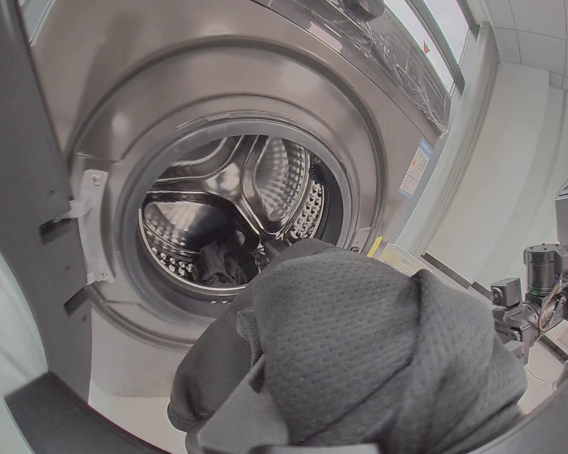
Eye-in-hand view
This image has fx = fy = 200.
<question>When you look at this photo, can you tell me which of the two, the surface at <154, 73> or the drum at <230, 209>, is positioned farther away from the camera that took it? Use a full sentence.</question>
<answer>Of the surface at <154, 73> and the drum at <230, 209>, the one farther from the camera is the drum at <230, 209>.</answer>
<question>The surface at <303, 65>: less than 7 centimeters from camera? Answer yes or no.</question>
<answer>No.</answer>
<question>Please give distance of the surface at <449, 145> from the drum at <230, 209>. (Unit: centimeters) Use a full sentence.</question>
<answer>Between the surface at <449, 145> and the drum at <230, 209>, the distance is 197.5 centimeters.</answer>
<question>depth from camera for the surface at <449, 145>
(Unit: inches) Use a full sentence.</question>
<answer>The camera is separated from the surface at <449, 145> by 51.9 inches.</answer>
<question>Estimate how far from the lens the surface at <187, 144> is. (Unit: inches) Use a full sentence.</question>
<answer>The distance between the lens and the surface at <187, 144> is 6.4 inches.</answer>
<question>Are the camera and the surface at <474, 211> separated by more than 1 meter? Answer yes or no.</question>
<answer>Yes.</answer>
